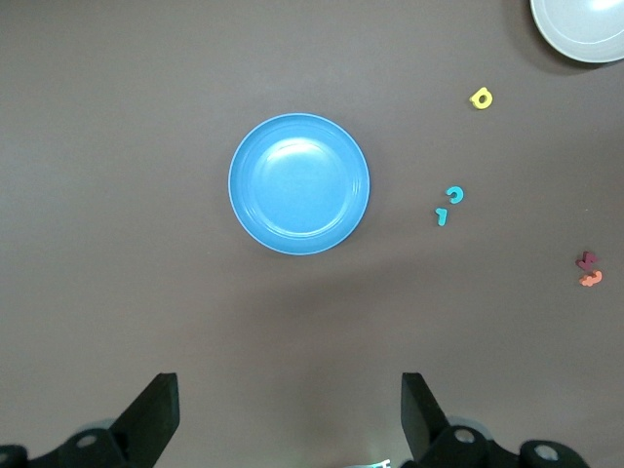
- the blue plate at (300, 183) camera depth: 54.6cm
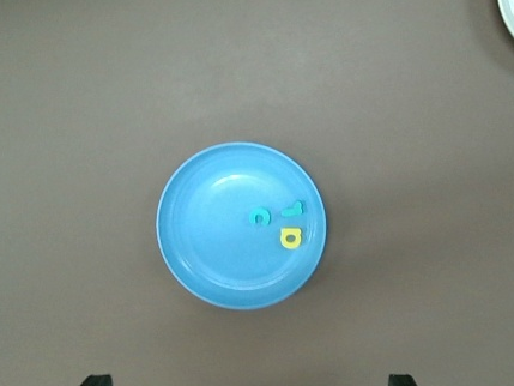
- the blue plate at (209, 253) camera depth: 56.5cm
